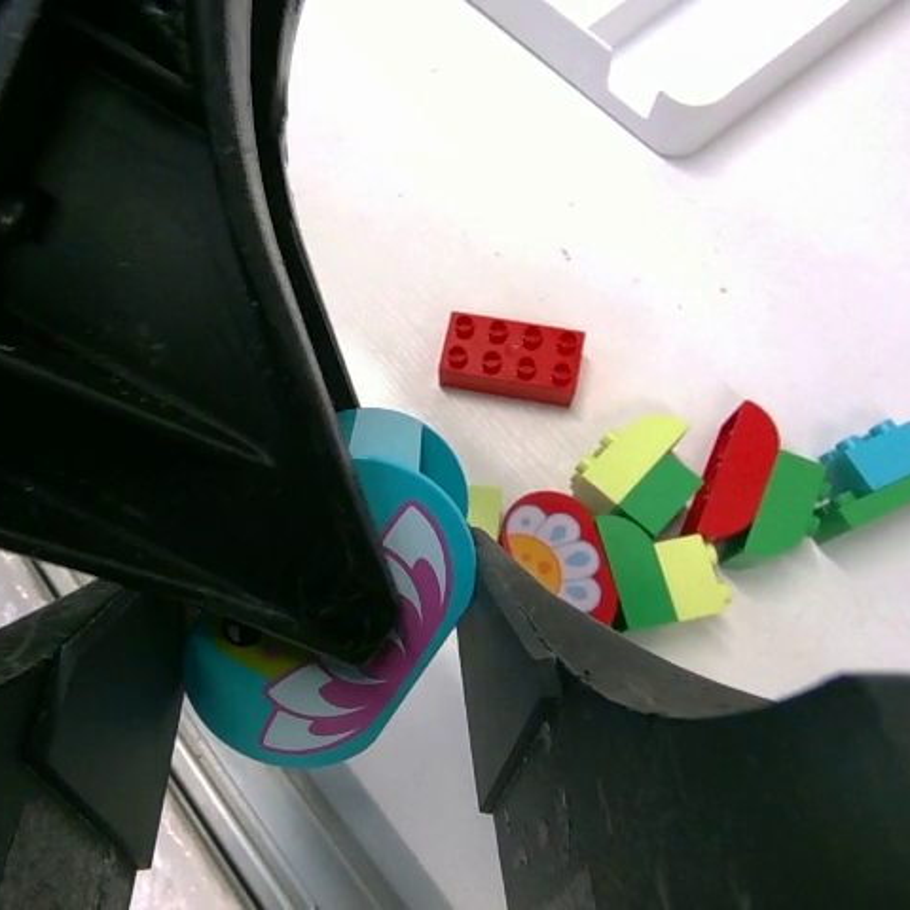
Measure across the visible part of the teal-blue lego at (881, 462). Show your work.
True span ≈ 2.1 cm
Edges: (868, 435), (892, 485)
Span in pixels = sqrt((892 - 868)^2 + (485 - 435)^2) = 55 px
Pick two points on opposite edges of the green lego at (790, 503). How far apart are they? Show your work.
True span ≈ 4.9 cm
Edges: (754, 564), (815, 461)
Span in pixels = sqrt((815 - 754)^2 + (564 - 461)^2) = 120 px
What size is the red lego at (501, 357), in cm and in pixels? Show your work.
True span ≈ 6.2 cm
Edges: (444, 348), (579, 370)
Span in pixels = sqrt((579 - 444)^2 + (370 - 348)^2) = 137 px
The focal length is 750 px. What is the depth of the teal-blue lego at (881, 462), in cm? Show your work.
Distance = focal length * true span / span in pixels = 750 * 2.1 / 55 = 28.6 cm
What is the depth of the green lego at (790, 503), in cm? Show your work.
Distance = focal length * true span / span in pixels = 750 * 4.9 / 120 = 30.6 cm
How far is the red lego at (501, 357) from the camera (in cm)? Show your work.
Distance = focal length * true span / span in pixels = 750 * 6.2 / 137 = 33.9 cm
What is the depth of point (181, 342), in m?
0.10
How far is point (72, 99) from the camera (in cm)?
8.7
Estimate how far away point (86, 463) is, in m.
0.10
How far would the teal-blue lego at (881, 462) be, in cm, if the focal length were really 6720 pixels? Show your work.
Distance = focal length * true span / span in pixels = 6720 * 2.1 / 55 = 256.6 cm
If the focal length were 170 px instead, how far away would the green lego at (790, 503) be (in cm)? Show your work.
Distance = focal length * true span / span in pixels = 170 * 4.9 / 120 = 6.9 cm
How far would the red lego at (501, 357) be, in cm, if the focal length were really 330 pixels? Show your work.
Distance = focal length * true span / span in pixels = 330 * 6.2 / 137 = 14.9 cm
